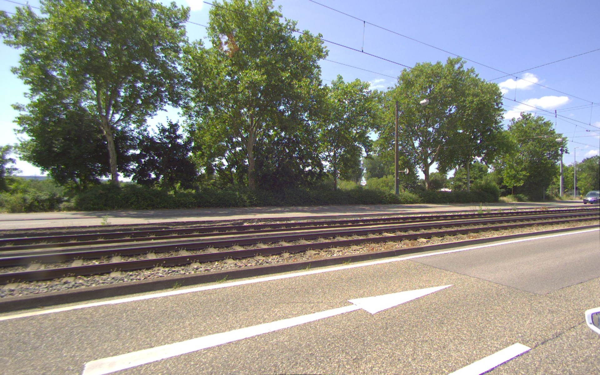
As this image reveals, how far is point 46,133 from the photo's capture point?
20.0m

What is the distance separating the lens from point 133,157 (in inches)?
893

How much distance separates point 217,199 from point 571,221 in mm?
20889

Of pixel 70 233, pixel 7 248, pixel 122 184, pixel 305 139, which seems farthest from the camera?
pixel 305 139

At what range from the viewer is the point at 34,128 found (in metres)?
20.2

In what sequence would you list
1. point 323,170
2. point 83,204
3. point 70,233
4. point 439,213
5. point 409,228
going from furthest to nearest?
1. point 323,170
2. point 83,204
3. point 439,213
4. point 409,228
5. point 70,233

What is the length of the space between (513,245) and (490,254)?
1.54 m

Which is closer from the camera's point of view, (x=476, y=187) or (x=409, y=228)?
(x=409, y=228)

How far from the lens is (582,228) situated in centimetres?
1164

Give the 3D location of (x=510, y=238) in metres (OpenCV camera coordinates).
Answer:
(6.23, 1.41, 9.21)

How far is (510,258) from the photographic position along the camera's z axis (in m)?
6.65

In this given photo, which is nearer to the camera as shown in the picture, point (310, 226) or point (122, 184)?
point (310, 226)

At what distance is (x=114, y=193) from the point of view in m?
20.3

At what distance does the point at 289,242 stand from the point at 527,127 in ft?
196

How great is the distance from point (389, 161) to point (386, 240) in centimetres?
3491

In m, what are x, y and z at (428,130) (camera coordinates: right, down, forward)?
(17.11, -7.68, 41.62)

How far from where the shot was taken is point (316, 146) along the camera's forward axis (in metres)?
32.3

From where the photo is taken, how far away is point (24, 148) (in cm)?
2136

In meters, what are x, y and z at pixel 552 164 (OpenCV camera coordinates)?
(47.28, -4.63, 58.06)

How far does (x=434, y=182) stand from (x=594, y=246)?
33541 mm

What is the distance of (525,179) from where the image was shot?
5376 centimetres

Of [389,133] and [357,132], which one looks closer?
[357,132]

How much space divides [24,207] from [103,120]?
7030 millimetres
